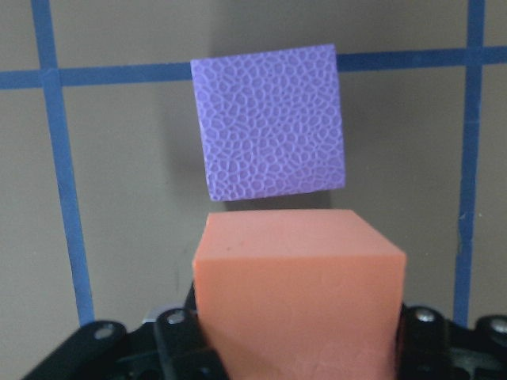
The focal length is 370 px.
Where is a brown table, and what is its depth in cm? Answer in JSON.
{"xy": [127, 198], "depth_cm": 22.1}
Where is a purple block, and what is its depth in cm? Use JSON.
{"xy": [268, 123], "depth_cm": 15.3}
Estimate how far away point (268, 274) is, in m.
0.11
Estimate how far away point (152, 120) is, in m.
0.21
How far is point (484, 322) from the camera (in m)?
0.10
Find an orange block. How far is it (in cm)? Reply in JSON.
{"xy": [297, 277], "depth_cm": 11.2}
